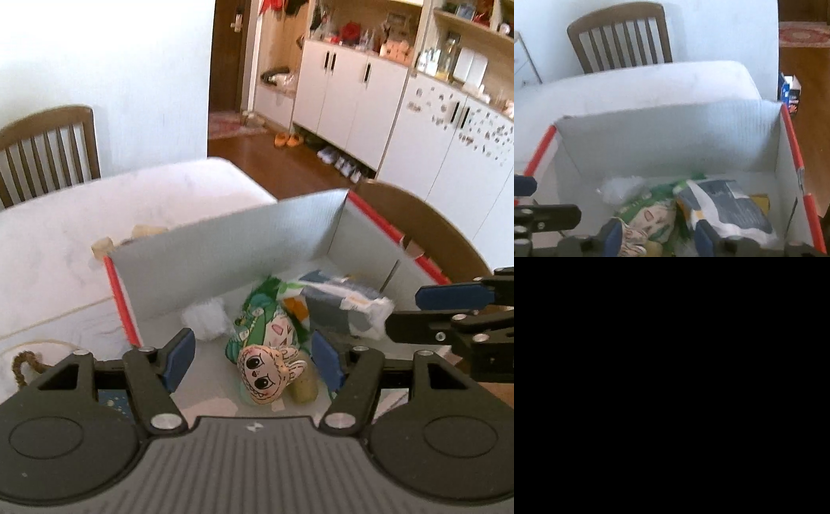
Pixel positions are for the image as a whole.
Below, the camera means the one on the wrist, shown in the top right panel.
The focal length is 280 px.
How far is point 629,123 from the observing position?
12.83 inches

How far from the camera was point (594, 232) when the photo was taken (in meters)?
0.319

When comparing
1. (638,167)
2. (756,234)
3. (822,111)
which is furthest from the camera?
(822,111)

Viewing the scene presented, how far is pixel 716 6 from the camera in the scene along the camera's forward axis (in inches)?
47.10

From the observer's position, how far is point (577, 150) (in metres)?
0.355

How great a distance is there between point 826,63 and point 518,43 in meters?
2.223

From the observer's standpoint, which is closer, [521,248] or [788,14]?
[521,248]

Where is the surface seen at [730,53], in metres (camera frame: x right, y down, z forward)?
(0.295, -0.383, 1.346)

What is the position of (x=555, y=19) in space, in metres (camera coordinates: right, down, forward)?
(-0.581, -0.567, 1.244)

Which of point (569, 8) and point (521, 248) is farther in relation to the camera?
point (569, 8)

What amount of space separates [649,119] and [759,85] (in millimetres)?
1262

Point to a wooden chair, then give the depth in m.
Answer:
(622, 33), 1.260 m

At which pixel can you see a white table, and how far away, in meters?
[629,86], 0.592 meters

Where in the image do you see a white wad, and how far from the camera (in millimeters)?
(622, 188), 338 millimeters

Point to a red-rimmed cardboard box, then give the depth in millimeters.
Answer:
(666, 134), 330 millimeters

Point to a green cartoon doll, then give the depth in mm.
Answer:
(646,223), 275 mm

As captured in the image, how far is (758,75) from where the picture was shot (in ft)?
4.640

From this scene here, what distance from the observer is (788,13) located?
8.517 feet

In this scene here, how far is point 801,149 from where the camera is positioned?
1.377m

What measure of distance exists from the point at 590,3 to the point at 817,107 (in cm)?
144.9

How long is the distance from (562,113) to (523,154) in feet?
0.417

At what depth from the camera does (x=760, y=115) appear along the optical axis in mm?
296
